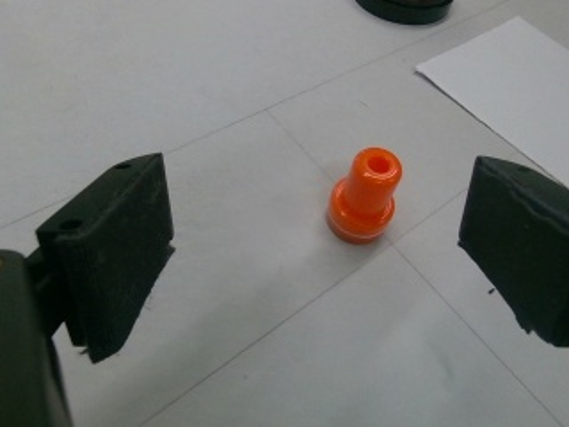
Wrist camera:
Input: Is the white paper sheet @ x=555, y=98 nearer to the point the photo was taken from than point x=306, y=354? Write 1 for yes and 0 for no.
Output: 0
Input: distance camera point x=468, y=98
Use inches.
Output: 8.3 in
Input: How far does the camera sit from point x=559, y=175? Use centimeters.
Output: 18.7 cm
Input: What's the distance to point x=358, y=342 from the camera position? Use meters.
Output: 0.137 m
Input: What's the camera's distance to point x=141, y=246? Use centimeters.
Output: 8.7 cm
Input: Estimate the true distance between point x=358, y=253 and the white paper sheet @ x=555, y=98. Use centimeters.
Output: 16.3 cm
